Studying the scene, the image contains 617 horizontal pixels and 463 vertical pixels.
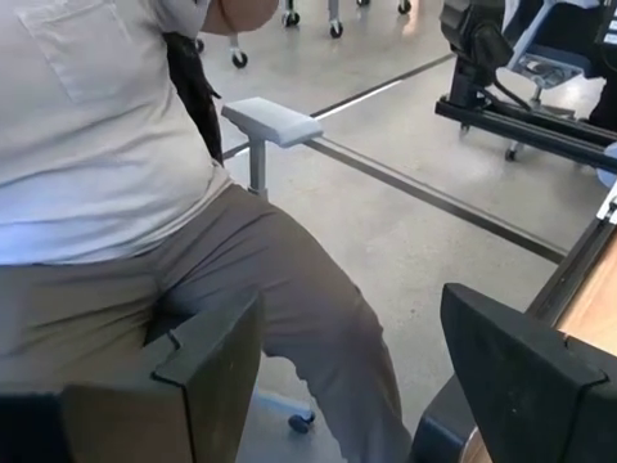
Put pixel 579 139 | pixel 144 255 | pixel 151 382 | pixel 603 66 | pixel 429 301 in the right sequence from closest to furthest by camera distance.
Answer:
pixel 151 382 → pixel 579 139 → pixel 144 255 → pixel 429 301 → pixel 603 66

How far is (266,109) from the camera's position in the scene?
82.8cm

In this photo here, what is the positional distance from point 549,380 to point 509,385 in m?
0.012

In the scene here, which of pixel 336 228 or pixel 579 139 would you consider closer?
pixel 579 139

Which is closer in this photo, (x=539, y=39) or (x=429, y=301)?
(x=429, y=301)

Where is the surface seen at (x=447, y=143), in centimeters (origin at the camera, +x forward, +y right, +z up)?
(228.5, 77.3, 48.8)

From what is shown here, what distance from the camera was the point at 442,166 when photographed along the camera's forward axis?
6.856 ft

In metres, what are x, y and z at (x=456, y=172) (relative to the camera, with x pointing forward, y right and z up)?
(2.045, 0.736, 0.290)

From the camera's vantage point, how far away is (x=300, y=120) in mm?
785

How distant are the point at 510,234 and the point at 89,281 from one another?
1568 millimetres

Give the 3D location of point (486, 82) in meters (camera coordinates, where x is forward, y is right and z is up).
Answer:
(0.574, 0.249, 0.208)

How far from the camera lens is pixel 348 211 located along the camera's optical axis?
1809 millimetres

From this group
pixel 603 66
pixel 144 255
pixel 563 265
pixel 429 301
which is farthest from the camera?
pixel 603 66

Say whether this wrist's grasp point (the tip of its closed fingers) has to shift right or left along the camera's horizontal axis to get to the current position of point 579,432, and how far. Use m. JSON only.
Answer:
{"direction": "right", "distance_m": 0.026}

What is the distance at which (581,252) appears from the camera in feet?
1.260

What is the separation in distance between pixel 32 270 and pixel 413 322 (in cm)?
108.0

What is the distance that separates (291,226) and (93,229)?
299mm

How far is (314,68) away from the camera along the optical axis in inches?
126.79

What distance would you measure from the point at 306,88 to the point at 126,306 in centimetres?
257.2

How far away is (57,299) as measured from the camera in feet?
1.864

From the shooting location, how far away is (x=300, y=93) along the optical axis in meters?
2.858

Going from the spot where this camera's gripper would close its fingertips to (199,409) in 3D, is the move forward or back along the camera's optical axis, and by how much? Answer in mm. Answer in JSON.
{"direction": "back", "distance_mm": 45}

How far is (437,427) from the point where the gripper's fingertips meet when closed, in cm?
14.2

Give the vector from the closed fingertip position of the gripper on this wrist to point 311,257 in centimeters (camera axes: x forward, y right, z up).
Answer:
(57.6, -0.7, -2.5)

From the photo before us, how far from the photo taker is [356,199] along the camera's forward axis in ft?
6.156

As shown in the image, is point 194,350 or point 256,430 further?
point 256,430

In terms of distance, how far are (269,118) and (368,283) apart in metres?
0.845
